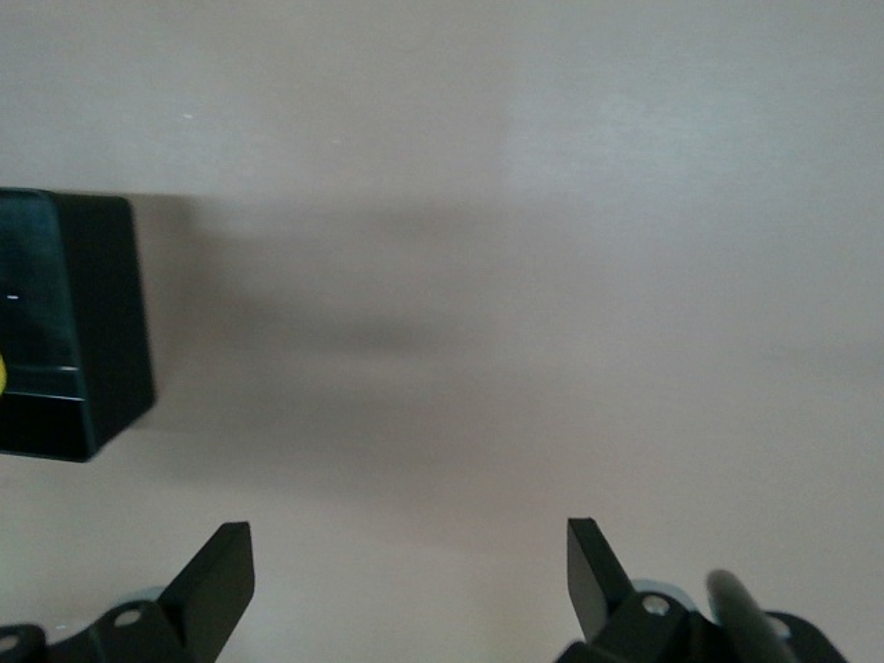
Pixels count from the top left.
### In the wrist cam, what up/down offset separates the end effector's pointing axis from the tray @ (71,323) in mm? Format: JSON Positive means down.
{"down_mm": -36}

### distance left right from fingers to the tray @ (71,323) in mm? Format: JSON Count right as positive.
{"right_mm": -293}

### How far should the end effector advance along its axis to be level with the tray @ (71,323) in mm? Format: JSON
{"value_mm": 279}

